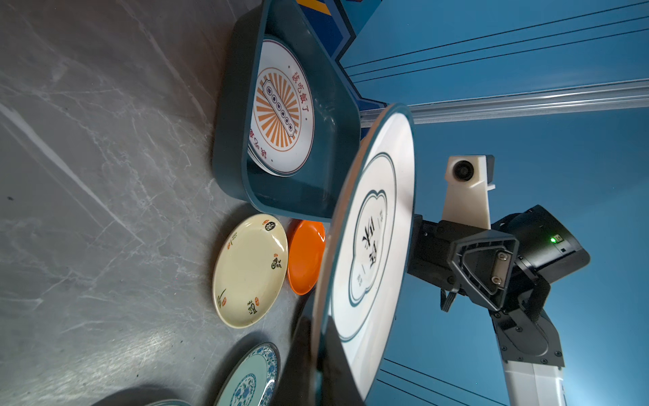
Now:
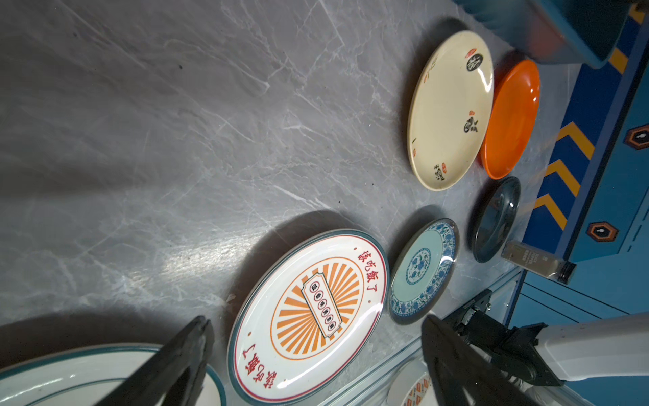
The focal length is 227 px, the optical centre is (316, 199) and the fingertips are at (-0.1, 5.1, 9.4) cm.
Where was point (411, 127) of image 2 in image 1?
[215, 284]
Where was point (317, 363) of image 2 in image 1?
out of view
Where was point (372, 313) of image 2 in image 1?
out of view
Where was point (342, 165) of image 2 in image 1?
[142, 338]
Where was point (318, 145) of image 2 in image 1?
[110, 331]
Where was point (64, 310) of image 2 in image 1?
out of view
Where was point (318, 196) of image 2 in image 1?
[107, 381]
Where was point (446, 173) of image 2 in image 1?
[259, 305]
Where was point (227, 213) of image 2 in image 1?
out of view
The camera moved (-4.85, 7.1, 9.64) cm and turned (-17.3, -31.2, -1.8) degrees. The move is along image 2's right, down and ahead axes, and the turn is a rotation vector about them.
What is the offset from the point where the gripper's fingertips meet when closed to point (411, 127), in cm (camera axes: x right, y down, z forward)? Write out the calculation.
In image 1: (215, 284)
Lens distortion: small, but non-square pixels can throw off triangulation
Estimated depth: about 21.4 cm
Right of the camera: about 9.0 cm
Down from the camera: about -6.4 cm
Offset = (right, down, depth) - fingertips = (9.0, -6.4, 21.4) - (-0.1, 5.1, 9.4) = (9.1, -11.5, 12.0) cm
Between the fingers? no
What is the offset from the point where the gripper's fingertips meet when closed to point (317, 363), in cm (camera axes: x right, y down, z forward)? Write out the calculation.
In image 1: out of view, so can't triangulate
Estimated depth: about 25.4 cm
Right of the camera: about 0.2 cm
Down from the camera: about 17.1 cm
Offset = (right, down, depth) - fingertips = (0.2, 17.1, 25.4) - (-0.1, 5.1, 9.4) = (0.3, 12.0, 16.0) cm
Between the fingers? no
